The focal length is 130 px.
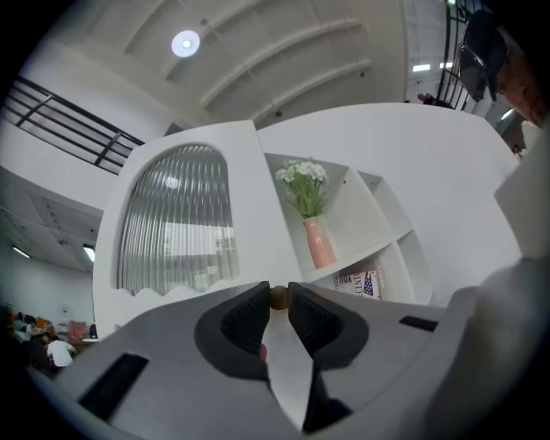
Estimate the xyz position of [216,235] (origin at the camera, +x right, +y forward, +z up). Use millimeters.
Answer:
(-71, 144, -22)

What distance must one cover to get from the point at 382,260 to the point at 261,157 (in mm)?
482

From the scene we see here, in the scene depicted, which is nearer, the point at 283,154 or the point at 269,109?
the point at 283,154

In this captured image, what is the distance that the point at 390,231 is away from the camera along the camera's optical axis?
1.138 ft

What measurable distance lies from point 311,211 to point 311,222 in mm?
28

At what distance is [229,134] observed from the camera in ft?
0.606

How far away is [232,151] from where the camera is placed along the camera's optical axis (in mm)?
169

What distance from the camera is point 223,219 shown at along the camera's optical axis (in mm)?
149

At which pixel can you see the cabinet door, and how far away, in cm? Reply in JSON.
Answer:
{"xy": [176, 219], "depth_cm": 15.1}

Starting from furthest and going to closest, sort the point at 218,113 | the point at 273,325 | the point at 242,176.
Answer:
1. the point at 218,113
2. the point at 242,176
3. the point at 273,325

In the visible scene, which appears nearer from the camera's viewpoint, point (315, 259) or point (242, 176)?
point (242, 176)

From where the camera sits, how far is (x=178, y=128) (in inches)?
89.32

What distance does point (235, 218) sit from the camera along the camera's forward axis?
0.138 metres

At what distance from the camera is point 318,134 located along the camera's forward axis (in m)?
1.081

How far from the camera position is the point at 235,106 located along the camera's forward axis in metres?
3.195

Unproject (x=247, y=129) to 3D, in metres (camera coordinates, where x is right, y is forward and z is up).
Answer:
(-0.048, 0.192, 0.149)

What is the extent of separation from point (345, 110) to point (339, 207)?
4.184ft

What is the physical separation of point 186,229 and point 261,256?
10.5 cm
